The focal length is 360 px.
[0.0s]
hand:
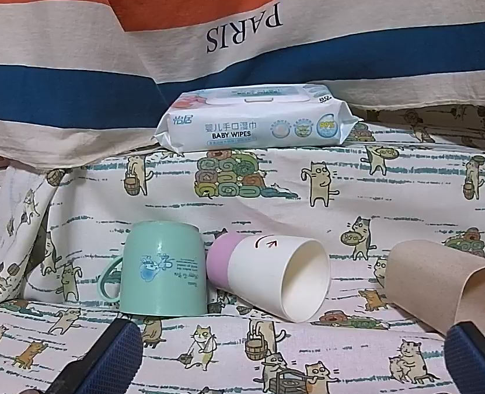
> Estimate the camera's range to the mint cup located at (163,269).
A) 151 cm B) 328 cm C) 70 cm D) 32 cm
D)
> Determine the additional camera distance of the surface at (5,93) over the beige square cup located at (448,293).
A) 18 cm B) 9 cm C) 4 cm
B)
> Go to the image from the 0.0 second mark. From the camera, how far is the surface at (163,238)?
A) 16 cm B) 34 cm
B)
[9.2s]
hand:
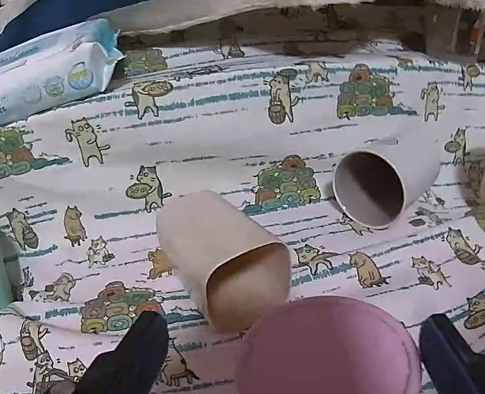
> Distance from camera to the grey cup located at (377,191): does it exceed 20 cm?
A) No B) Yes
B)
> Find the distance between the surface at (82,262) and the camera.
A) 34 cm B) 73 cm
A)
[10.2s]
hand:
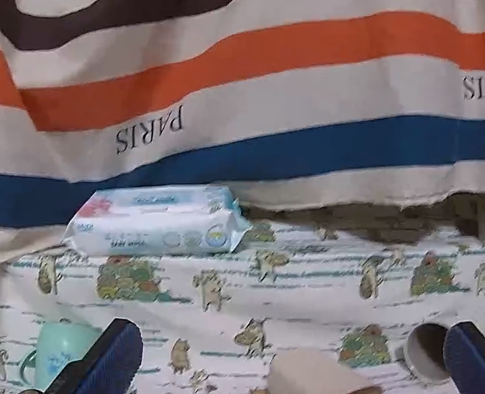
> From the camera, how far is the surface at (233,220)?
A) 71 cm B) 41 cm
B)
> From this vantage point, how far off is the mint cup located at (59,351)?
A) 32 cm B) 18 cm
A)
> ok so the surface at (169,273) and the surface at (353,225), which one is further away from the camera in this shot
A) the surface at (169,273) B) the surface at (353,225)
B)
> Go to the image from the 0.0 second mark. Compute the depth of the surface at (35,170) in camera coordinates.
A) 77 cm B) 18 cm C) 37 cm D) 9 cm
C)
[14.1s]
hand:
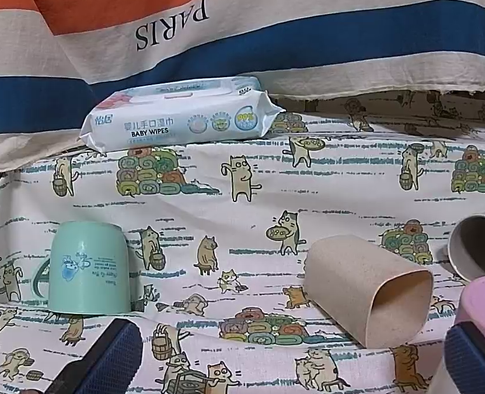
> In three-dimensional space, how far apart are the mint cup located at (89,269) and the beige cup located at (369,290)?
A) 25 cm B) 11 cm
A)
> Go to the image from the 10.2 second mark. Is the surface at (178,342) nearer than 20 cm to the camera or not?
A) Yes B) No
B)
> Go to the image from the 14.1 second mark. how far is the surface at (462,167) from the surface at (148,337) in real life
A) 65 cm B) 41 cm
B)
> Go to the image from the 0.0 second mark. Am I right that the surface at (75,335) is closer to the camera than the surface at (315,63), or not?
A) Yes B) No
A)
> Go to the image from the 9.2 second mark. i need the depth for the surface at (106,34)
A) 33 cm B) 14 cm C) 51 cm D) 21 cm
A)
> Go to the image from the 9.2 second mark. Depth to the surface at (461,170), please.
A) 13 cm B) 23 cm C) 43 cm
C)
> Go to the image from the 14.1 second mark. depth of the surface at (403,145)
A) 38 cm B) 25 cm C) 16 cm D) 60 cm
A)
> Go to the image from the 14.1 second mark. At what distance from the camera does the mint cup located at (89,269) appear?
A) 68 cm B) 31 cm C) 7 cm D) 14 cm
B)
